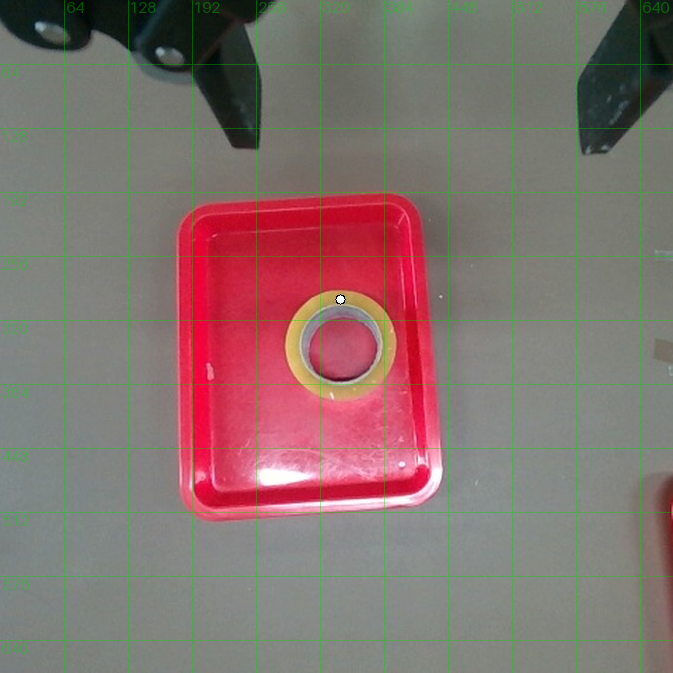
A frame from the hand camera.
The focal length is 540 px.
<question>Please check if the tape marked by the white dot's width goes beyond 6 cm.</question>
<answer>Yes.</answer>
